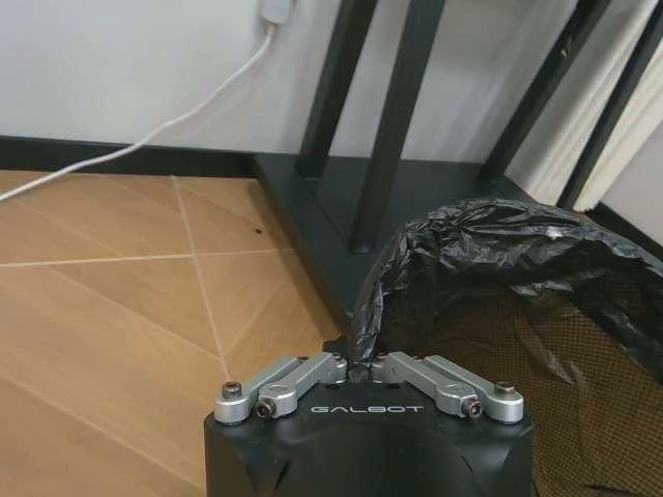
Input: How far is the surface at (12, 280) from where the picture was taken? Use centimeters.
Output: 52 centimeters
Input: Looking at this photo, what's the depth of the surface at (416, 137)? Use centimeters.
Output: 99 centimeters
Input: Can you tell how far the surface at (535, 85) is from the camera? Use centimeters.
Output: 90 centimeters
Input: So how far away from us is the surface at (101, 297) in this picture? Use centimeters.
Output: 54 centimeters
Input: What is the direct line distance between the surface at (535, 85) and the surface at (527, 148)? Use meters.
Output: 0.18 meters
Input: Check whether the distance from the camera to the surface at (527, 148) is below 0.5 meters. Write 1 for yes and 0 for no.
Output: 0
